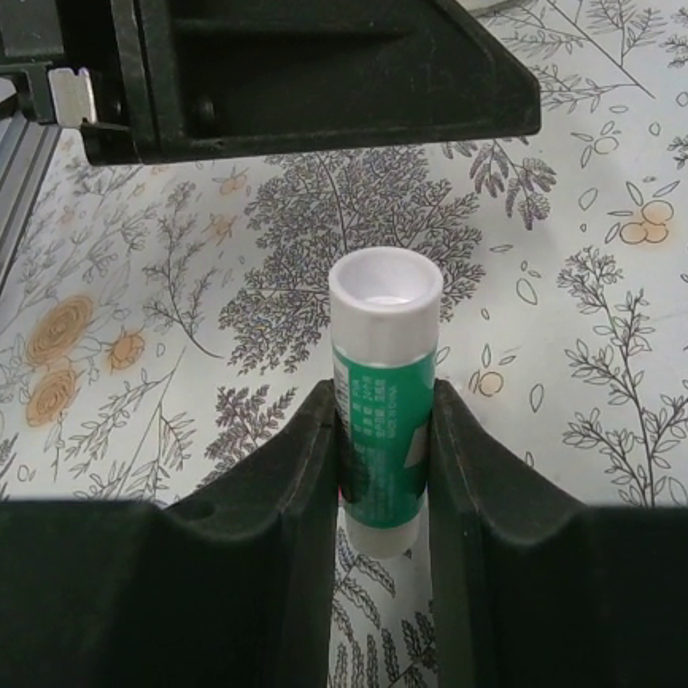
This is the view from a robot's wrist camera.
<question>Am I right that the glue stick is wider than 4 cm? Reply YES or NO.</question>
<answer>NO</answer>
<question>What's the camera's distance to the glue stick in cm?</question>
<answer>10.5 cm</answer>
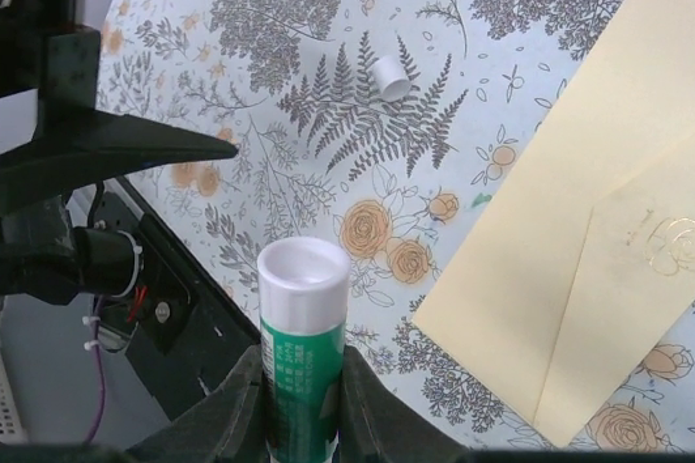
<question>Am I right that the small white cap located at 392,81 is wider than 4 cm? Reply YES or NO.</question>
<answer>NO</answer>
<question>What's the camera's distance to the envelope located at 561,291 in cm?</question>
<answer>26.4 cm</answer>
